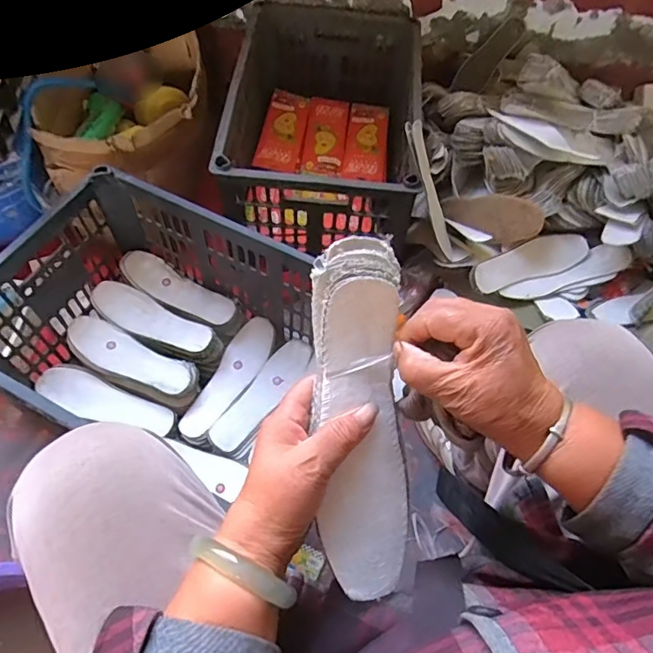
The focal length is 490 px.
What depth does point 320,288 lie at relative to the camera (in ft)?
1.088

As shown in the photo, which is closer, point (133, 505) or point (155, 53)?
point (133, 505)

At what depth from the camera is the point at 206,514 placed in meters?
0.378

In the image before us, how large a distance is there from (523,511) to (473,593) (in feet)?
0.357

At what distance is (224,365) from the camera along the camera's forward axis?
861mm

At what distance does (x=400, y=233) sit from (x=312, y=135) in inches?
14.92

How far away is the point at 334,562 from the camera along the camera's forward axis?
33.6 centimetres

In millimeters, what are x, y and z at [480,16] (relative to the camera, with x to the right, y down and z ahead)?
(351, -708, 1125)

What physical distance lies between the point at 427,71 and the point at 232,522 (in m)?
1.218

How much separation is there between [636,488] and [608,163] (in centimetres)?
74.7

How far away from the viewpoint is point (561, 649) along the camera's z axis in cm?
20.6

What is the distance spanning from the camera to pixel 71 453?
35.2 centimetres

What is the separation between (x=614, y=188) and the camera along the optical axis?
829 millimetres

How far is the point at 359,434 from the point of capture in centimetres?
32.5

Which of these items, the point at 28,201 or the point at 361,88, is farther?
the point at 361,88

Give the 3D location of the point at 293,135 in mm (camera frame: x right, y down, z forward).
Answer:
(-74, -432, 1119)

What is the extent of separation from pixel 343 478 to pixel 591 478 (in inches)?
5.99

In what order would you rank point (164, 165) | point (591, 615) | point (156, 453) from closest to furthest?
point (591, 615)
point (156, 453)
point (164, 165)

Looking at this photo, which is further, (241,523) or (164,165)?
(164,165)

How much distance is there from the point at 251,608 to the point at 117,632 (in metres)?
0.073

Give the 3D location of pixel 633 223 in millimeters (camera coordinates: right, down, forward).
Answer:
(510, -172, 816)

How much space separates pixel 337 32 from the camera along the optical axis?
1109 millimetres

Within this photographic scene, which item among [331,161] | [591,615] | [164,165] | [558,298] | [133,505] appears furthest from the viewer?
[331,161]
